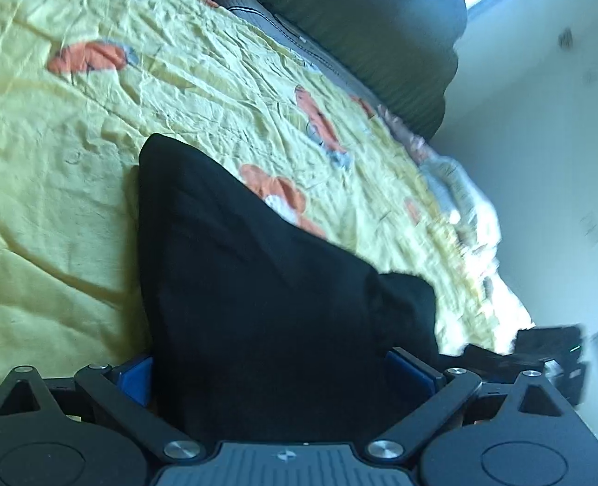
**Question:** Which of these is closer to the viewer: the black pants at (x=261, y=290) or the dark green pillow at (x=382, y=26)?
**Answer:** black pants

**Question:** If you measured from the camera, how much farther would the spot at pixel (x=430, y=323) be than the yellow flowered bedspread at (x=33, y=166)? Report lengths in centimeters.
**Answer:** 15.7

**Question:** Report the depth value at the spot at pixel (x=393, y=87). Report lengths in centimeters.
**Answer:** 174.3

**Question:** Between the spot at pixel (x=335, y=68) and the spot at pixel (x=283, y=207), which is nearer the lens?
**Answer:** spot at pixel (x=283, y=207)

**Question:** I want the one farther from the camera, the spot at pixel (x=7, y=344) or the spot at pixel (x=231, y=7).
**Answer:** spot at pixel (x=231, y=7)

